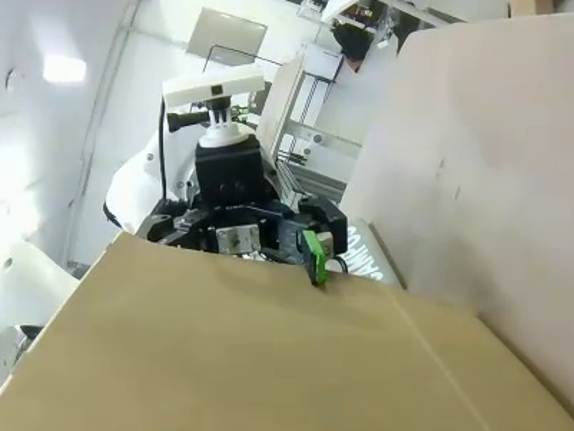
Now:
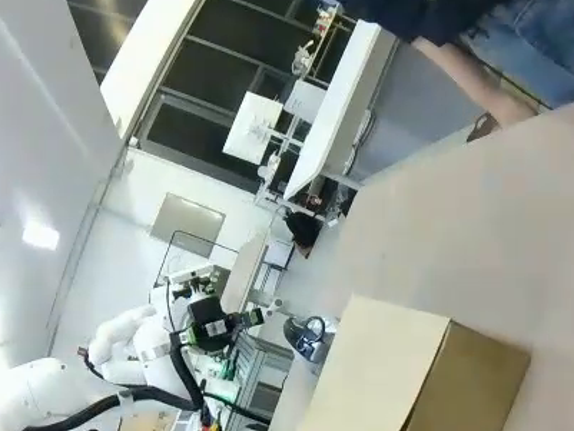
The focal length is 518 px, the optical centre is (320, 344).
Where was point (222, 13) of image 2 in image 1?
out of view
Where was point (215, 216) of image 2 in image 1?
[256, 29]
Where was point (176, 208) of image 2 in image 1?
[214, 22]
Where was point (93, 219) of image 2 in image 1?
[124, 42]
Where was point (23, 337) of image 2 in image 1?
[54, 173]
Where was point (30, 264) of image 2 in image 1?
[55, 98]
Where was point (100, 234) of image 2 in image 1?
[132, 56]
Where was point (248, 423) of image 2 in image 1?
hidden
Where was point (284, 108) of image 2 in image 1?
out of view
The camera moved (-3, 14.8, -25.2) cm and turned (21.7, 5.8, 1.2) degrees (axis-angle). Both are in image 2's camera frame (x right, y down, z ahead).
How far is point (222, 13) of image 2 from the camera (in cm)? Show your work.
In image 1: out of view, so can't triangulate
Estimated depth ≈ 548.1 cm
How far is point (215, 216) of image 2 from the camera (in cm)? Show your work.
In image 1: (256, 29)
Lens distortion: too large to triangulate
Estimated depth ≈ 582.3 cm
